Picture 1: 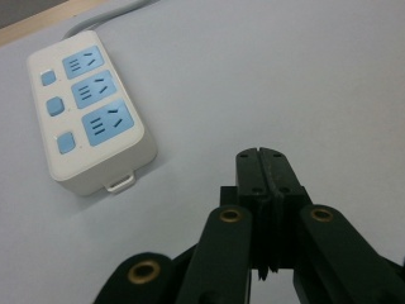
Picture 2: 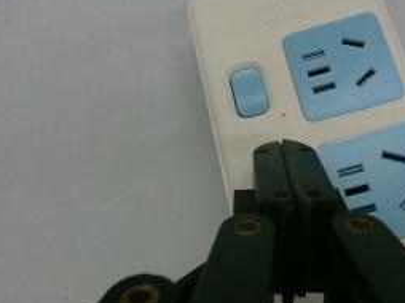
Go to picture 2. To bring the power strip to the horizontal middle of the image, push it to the left.
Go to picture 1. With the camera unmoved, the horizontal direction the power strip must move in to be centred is right.
